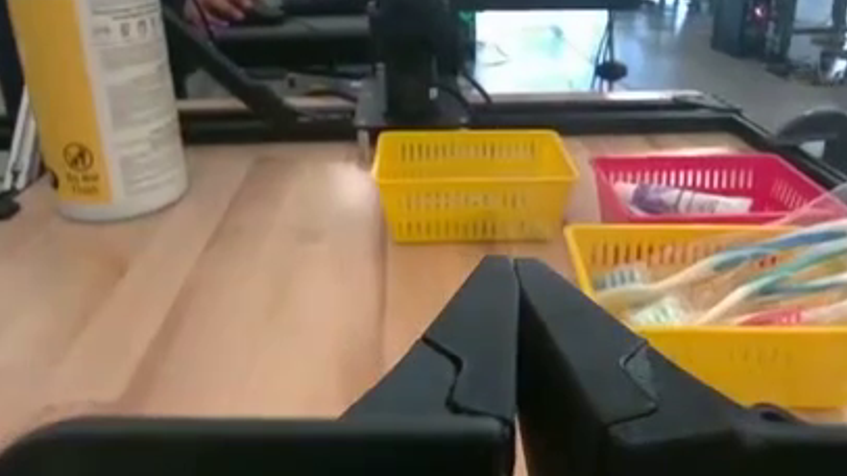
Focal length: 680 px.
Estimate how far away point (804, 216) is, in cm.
39.9
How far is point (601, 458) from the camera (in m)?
0.059
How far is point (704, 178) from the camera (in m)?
0.539
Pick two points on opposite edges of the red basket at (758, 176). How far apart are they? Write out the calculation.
Physical span ≈ 15.8 cm
Edges: (597, 188), (820, 188)
Span in the image = 820 − 597 = 223 px
